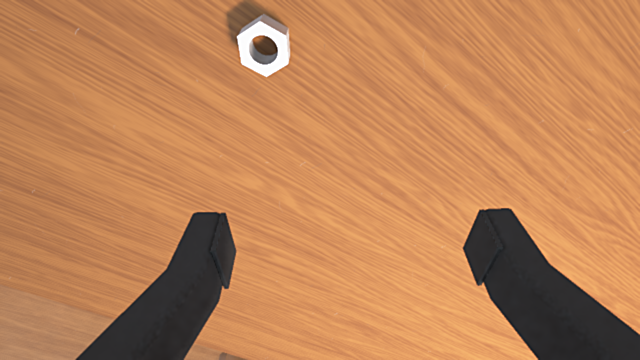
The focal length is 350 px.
Robot, how far forward along the tool axis is the nut at (261, 59) from your fingertips (millimeters)? Number only.
119
how far forward must the claw go to be level with the spot at (356, 354)
(Unit: millimeters) Number only.
116
State the lateral offset of the nut at (261, 59) with respect to the gripper tips. (Unit: millimeters)
42 to the left
On which side, left or right, of the fingers is the spot at (167, 152)?
left
L/R offset to the spot at (356, 354) from the tips (millimeters)?
40 to the right
How far ahead of your fingertips is the spot at (346, 182), counting only the way the gripper faces (millimeters)? Number only.
123
